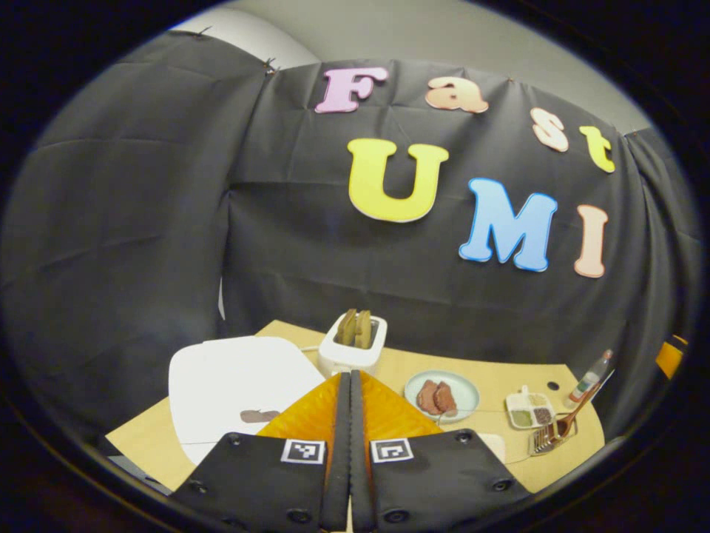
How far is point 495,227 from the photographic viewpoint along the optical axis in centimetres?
69.5

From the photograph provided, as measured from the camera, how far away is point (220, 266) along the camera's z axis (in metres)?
0.940

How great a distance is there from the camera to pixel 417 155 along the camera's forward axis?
728mm

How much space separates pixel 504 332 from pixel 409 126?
0.960 meters

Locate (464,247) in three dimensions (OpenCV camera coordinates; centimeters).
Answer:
(37.6, -7.4, 74.0)

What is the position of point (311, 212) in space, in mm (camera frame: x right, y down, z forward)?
(-163, -231, 858)

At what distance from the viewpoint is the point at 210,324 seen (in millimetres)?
914

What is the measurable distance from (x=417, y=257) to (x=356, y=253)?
8.58 inches

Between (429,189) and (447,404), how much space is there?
0.757 meters

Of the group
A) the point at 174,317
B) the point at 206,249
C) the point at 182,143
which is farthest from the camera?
the point at 206,249

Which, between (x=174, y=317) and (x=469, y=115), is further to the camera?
(x=174, y=317)

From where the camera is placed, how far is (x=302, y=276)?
2.996ft

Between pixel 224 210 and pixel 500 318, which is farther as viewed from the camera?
pixel 224 210

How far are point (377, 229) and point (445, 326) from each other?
48.0 centimetres

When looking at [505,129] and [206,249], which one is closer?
[505,129]

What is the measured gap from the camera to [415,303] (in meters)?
0.830

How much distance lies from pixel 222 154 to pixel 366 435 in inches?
43.68

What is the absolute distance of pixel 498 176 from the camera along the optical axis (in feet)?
2.168

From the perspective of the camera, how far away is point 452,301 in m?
0.792

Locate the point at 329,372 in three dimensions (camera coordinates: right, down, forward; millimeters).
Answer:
(-57, 279, 491)

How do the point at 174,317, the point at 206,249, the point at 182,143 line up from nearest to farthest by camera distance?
the point at 182,143 → the point at 174,317 → the point at 206,249

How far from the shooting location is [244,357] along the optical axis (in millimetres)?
422

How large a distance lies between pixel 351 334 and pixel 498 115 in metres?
1.029
